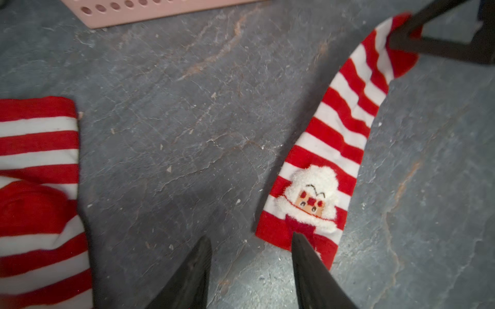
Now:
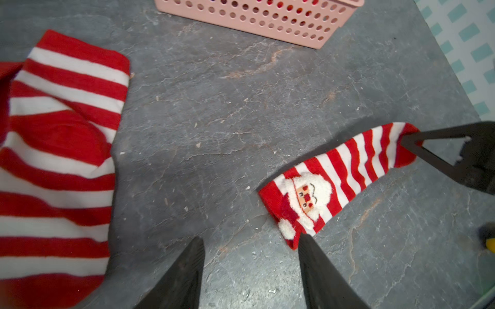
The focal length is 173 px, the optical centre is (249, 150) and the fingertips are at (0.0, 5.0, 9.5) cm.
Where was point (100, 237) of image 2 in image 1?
[83, 306]
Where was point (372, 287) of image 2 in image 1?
[428, 281]
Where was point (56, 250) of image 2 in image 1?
out of view
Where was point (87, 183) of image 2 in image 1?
[53, 254]
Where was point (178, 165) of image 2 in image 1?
[152, 199]
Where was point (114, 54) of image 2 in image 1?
[51, 99]
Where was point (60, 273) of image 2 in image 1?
out of view
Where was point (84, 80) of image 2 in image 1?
[26, 141]
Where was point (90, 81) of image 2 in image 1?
[33, 140]
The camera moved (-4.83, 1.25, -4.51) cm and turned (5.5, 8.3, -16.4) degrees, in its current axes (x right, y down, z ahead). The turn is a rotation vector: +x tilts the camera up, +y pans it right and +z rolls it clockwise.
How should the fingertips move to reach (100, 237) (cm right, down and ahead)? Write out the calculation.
Same point in image 1: (83, 306)
Lens distortion: small
Corrected for the turn = (83, 306) rotated by (-5.5, -8.3, 16.4) degrees = (-51, 300)
Parallax in x = -51 − 100 = -151 px
Pixels from centre = -51 − 249 = -300 px
Depth = (focal length × move right − pixels from centre × move ahead) ÷ parallax = (173 × (-4.83) − (-300) × (-4.51)) ÷ (-151) = (-835.59 − 1353) ÷ (-151) = -2188.59 ÷ (-151) = 14.5 cm
Right of the camera ≈ -12.6 cm
Down from the camera ≈ 6.9 cm
From the fingertips = (right, down, depth) − fingertips = (-12.6, 6.9, 14.5) − (0.0, 5.0, 9.5) = (-12.6, 1.9, 5.0) cm
Between the fingers? no
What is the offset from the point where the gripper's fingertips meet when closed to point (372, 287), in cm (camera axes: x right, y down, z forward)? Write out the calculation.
Same point in image 1: (428, 281)
Lens distortion: small
Corrected for the turn = (428, 281) rotated by (-5.5, -8.3, 16.4) degrees = (353, 334)
Parallax in y = 334 − 287 = 47 px
Pixels from centre = 334 − 150 = 184 px
Depth = (focal length × move down − pixels from centre × move ahead) ÷ parallax = (173 × 1.25 − 184 × (-4.51)) ÷ 47 = (216.25 − (-829.84)) ÷ 47 = 1046.09 ÷ 47 = 22.3 cm
Right of the camera ≈ 15.8 cm
Down from the camera ≈ 16.7 cm
From the fingertips = (right, down, depth) − fingertips = (15.8, 16.7, 22.3) − (0.0, 5.0, 9.5) = (15.8, 11.7, 12.8) cm
Between the fingers? no
